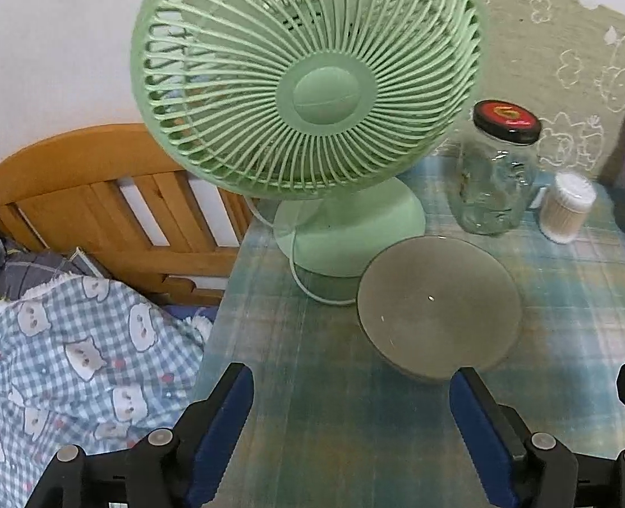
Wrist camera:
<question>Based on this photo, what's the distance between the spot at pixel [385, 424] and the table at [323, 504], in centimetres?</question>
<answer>8.1 cm.</answer>
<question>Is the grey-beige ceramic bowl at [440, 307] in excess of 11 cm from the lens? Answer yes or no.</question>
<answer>Yes.</answer>
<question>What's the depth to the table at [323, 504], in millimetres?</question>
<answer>207 mm.</answer>
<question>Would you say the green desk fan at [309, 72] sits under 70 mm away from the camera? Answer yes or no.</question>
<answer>No.</answer>
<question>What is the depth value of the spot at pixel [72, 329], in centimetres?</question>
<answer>57.9 cm.</answer>
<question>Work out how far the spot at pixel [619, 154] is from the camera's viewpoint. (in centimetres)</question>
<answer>34.5 cm.</answer>
